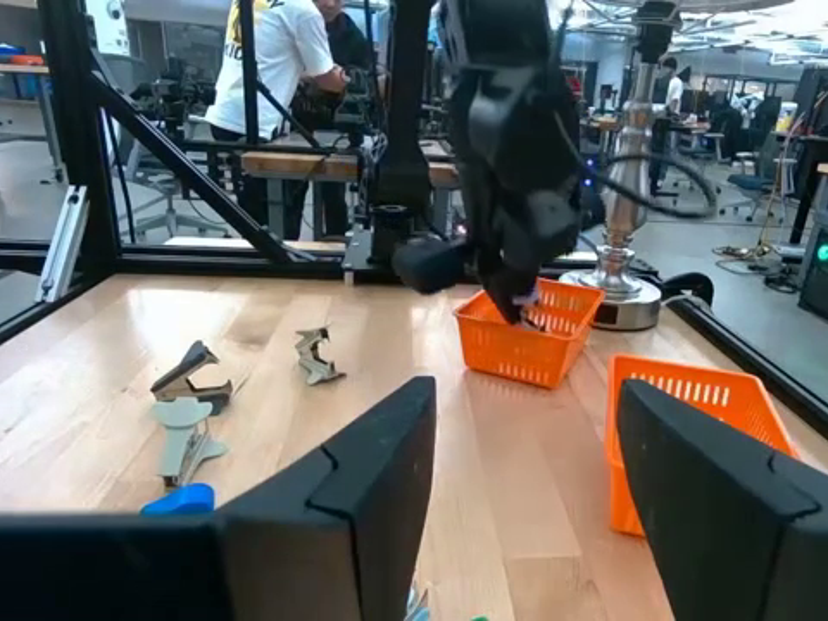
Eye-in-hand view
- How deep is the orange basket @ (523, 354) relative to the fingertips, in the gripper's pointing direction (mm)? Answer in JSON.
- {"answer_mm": 353}
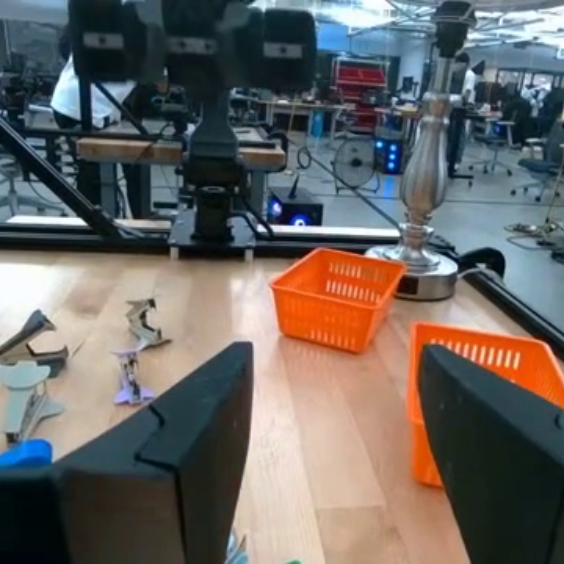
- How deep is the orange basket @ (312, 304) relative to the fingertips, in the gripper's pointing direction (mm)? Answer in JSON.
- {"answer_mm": 359}
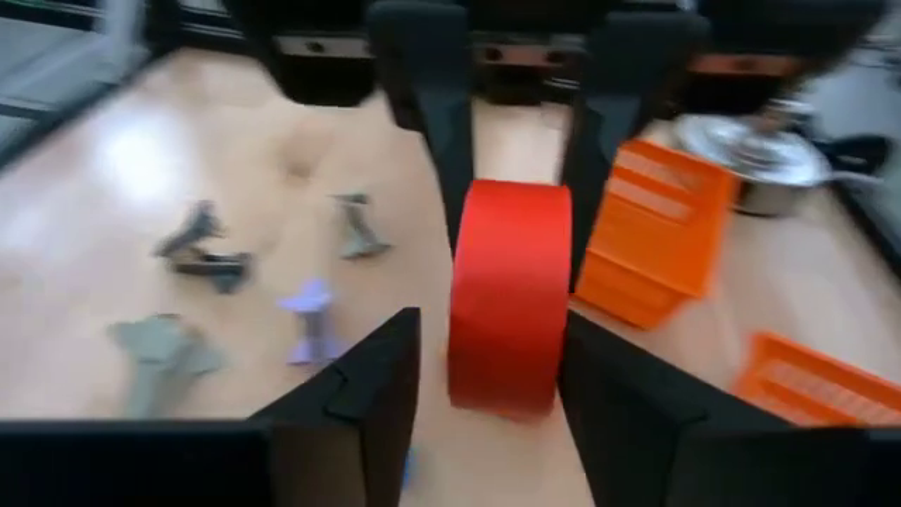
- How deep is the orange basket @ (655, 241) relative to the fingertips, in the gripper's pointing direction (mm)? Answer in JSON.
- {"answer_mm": 251}
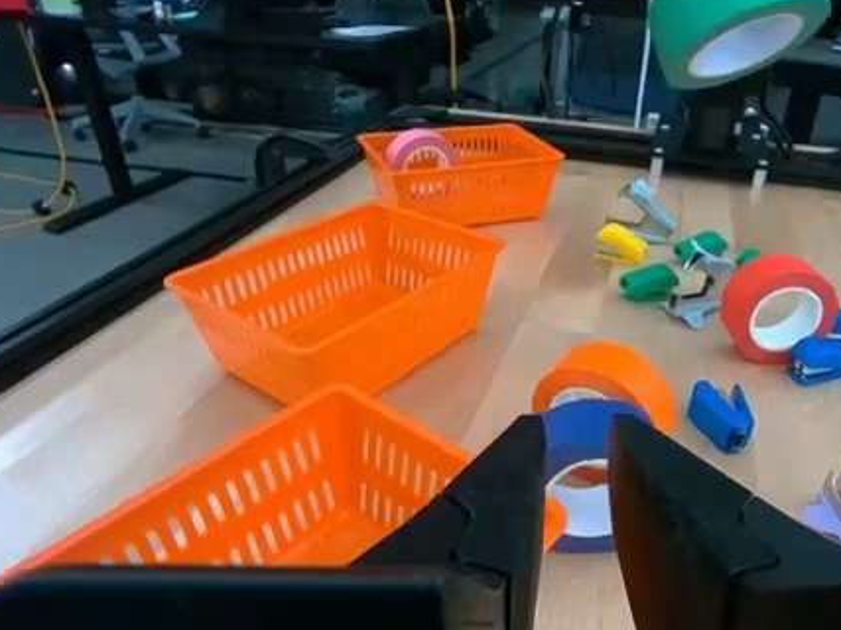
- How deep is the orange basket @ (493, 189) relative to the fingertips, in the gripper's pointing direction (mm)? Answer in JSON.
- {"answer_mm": 436}
